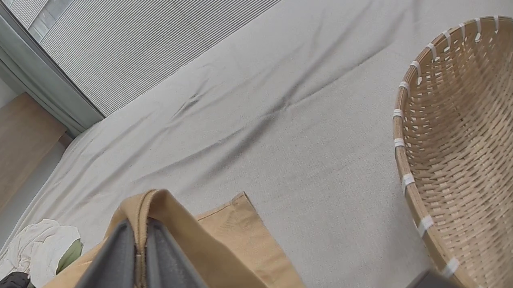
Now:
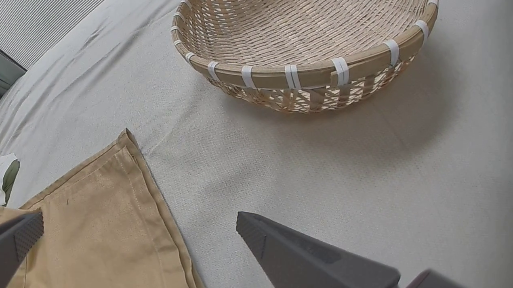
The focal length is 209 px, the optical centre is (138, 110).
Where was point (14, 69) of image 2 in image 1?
[91, 113]
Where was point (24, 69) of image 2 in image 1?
[103, 115]
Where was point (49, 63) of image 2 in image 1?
[131, 120]
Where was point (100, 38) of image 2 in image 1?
[204, 109]
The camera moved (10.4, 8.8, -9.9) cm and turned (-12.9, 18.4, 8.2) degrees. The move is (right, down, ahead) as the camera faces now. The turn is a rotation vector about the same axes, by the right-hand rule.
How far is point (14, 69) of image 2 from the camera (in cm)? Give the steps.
In image 1: (91, 113)
Lens distortion: too large to triangulate
Depth ≈ 122.3 cm
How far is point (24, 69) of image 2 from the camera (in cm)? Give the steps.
In image 1: (103, 115)
Lens distortion: too large to triangulate
Depth ≈ 129.7 cm
